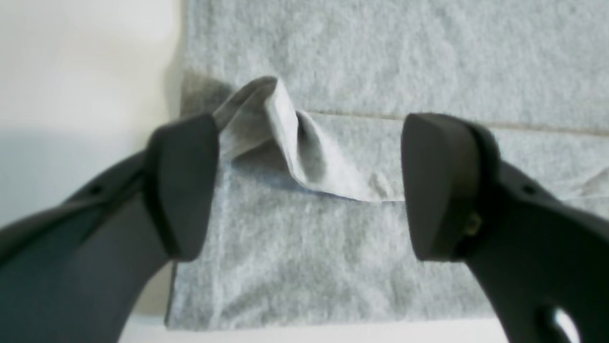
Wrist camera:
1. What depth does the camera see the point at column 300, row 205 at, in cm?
19.4 centimetres.
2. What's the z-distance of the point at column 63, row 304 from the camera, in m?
0.063 metres.
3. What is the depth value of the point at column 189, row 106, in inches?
7.6 inches.
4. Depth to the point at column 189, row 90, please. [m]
0.195 metres.
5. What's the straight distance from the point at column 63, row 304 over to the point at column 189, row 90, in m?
0.151 metres.
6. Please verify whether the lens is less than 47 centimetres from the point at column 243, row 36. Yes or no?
Yes.
